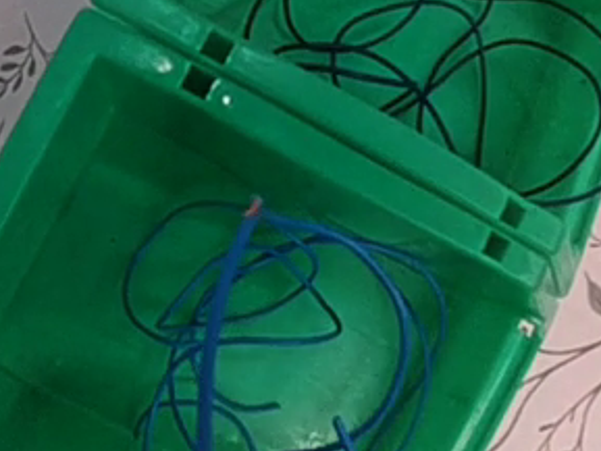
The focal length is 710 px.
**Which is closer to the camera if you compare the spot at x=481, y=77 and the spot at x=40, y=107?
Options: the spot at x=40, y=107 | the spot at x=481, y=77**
the spot at x=40, y=107

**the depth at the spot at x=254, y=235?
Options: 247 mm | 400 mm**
247 mm

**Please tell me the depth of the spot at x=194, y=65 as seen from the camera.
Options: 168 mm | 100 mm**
168 mm

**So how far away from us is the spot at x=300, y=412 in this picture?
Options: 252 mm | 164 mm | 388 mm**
252 mm

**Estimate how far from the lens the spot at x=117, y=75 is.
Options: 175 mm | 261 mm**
175 mm

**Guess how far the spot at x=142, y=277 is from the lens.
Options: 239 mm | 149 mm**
239 mm

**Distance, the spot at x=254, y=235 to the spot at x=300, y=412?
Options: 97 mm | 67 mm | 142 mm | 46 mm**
67 mm

